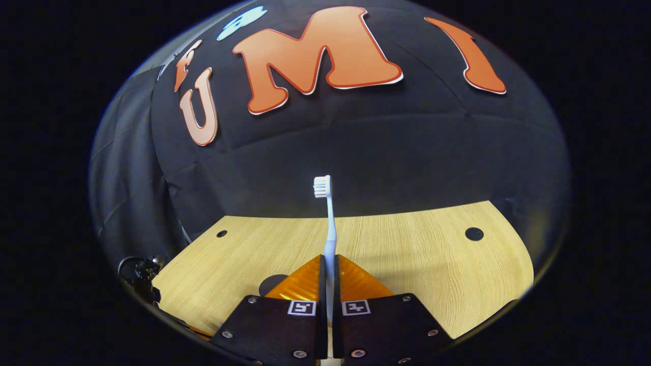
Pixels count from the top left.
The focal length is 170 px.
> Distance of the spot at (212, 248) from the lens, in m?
0.461 meters
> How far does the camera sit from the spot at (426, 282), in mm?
215 millimeters
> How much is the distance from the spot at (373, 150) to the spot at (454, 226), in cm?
31.1 centimeters
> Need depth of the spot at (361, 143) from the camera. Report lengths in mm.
343 millimeters
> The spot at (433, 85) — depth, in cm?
21.1 centimeters
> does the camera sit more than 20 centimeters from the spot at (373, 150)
yep
